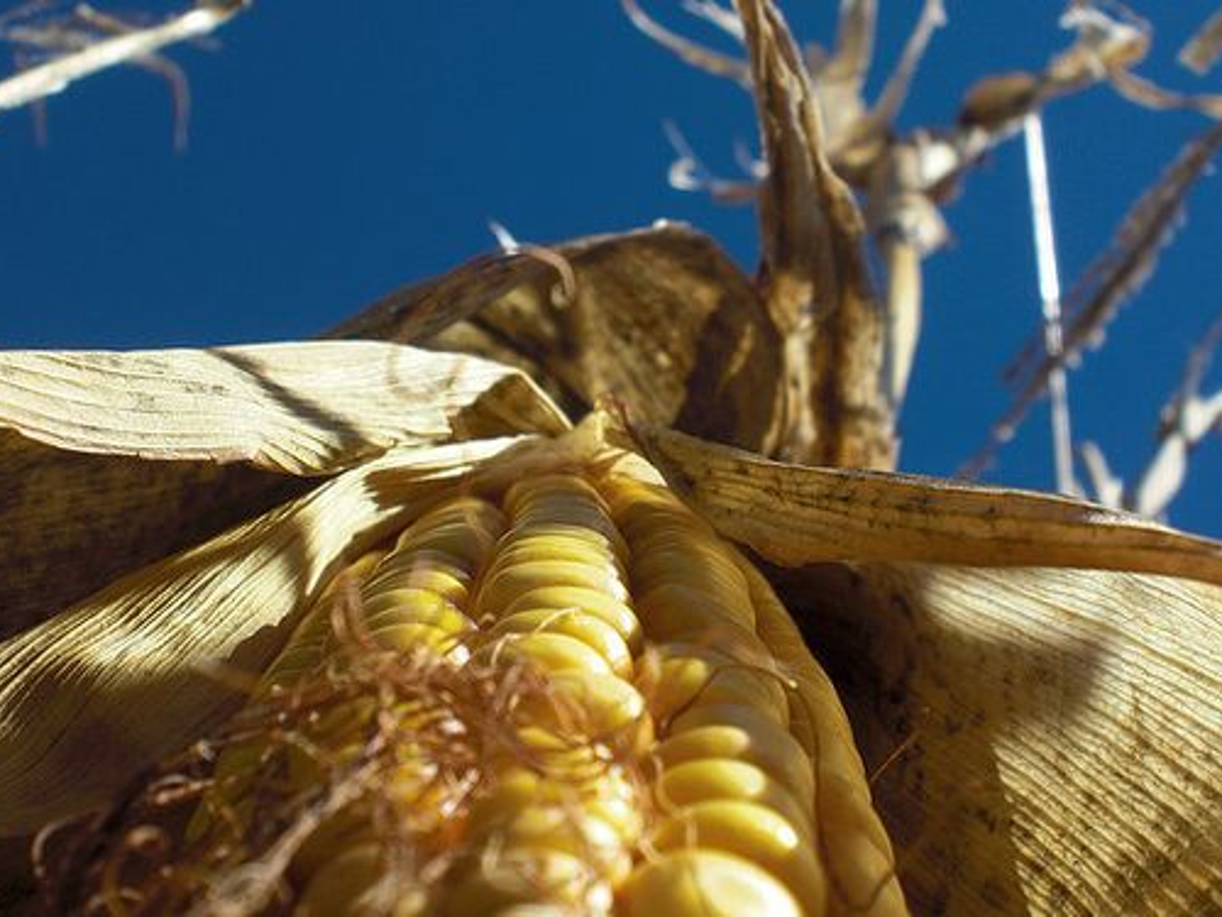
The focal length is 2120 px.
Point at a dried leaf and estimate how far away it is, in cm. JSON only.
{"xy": [609, 328], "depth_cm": 21.6}
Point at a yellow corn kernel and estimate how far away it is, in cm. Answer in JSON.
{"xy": [573, 629], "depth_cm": 13.0}
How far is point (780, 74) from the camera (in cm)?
21.2
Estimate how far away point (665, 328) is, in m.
0.220
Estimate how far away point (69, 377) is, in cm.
14.7
